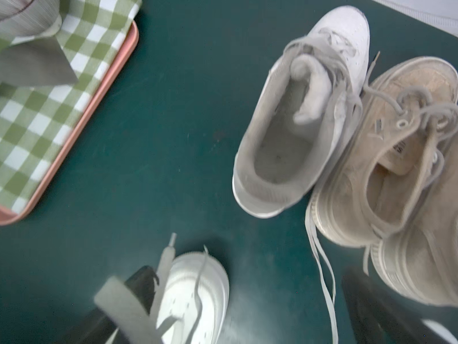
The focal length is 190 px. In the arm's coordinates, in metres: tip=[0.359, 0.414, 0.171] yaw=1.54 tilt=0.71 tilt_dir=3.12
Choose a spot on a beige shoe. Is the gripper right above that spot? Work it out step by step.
Beige shoe: pixel (363, 203)
Spot straight below the gripper: (243, 244)
Error right in the picture ≈ 0.107 m
Error up in the picture ≈ 0.041 m
Picture right, in the arm's axes = (cos(yaw), sin(yaw)) = (cos(1.54), sin(1.54)) = (0.031, 1.000)
Picture up, in the arm's axes = (-sin(yaw), cos(yaw)) = (-1.000, 0.031)
Move = error right × picture right + error up × picture up = 0.107 × (0.031, 1.000) + 0.041 × (-1.000, 0.031) = (-0.038, 0.108) m
Goal = tip + move = (0.359, 0.414) + (-0.038, 0.108) = (0.321, 0.522) m
Length of the move = √((-0.038)² + 0.108²) = 0.114 m
Lined up (within 0.02 m)? 0.114 ≥ 0.02, so no
